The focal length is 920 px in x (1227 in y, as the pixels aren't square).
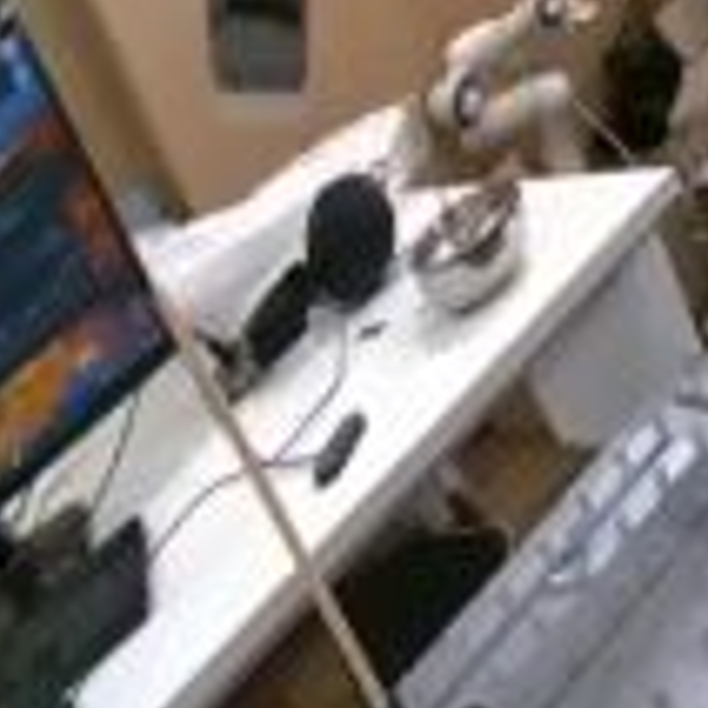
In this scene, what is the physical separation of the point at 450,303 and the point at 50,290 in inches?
16.98

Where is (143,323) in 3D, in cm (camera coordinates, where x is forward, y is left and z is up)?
(98.4, 22.8, 2.5)

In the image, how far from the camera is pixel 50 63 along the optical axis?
2.583m

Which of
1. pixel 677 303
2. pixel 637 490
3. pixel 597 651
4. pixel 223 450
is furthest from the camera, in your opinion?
pixel 223 450

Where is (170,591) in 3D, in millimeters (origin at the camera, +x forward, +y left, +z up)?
(791, 158, -152)

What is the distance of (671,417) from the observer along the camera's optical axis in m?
0.436

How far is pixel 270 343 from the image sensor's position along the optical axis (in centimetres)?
103.6

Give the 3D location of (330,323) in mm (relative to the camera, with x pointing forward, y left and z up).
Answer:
(1041, 28, 27)

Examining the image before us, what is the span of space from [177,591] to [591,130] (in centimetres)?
270.5

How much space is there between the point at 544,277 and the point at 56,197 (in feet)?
1.690

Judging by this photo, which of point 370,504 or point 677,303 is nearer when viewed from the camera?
point 370,504

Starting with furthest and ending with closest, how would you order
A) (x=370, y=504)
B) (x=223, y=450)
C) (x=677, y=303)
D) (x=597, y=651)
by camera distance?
(x=223, y=450) > (x=677, y=303) > (x=370, y=504) > (x=597, y=651)

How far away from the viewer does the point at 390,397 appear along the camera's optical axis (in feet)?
2.677

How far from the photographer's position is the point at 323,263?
102.5cm

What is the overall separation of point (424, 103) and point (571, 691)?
253.6 centimetres

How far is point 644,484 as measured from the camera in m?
0.412

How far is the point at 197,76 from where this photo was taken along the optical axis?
8.129ft

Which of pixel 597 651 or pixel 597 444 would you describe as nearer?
pixel 597 651

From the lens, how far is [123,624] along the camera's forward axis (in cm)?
78.2

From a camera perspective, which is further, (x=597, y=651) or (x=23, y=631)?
(x=23, y=631)

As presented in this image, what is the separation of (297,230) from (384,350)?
278 mm

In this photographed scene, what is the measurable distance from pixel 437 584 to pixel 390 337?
11.51 inches

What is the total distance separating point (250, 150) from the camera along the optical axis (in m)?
2.549
